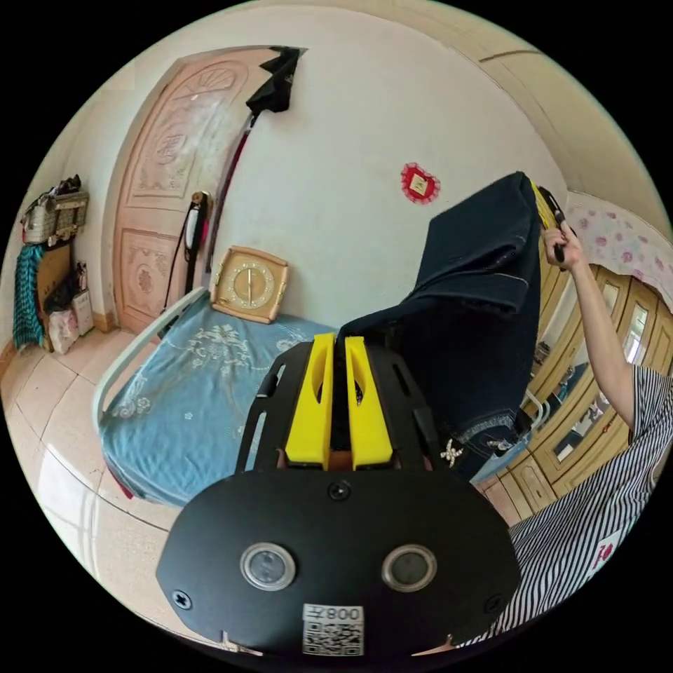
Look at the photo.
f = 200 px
From where this photo was taken, how far away is pixel (x=194, y=315), in centimetres?
Estimated at 88.1 cm.

Estimate how far from the lens pixel (x=404, y=222) is. (in centimetres)
It's 109.9 cm away.

What's the z-distance of pixel (x=212, y=205) from the camera, in centimetres?
Estimated at 83.4 cm.

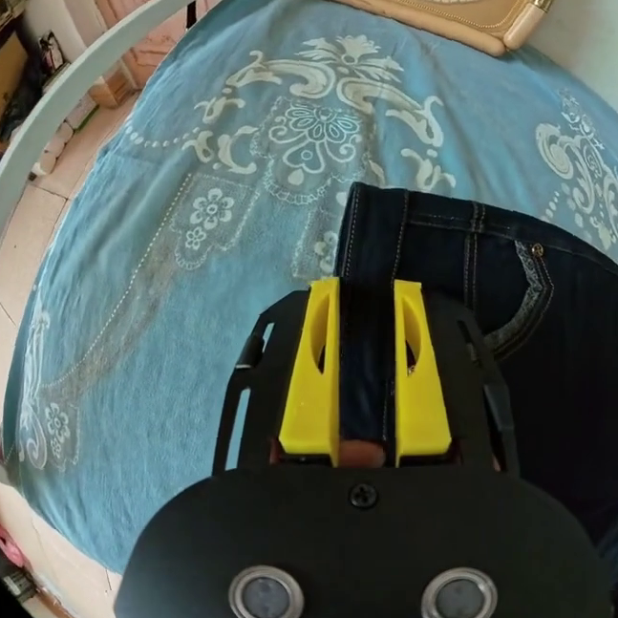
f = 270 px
From where this photo was taken, how far away is pixel (x=266, y=186), in centimetres?
Estimated at 22.6 cm.

Estimate how far from the lens pixel (x=186, y=223) is. (in centimetres)
It's 22.4 cm away.

What's the z-distance of pixel (x=532, y=429) from the camera, in centimetres?
Estimated at 17.3 cm.

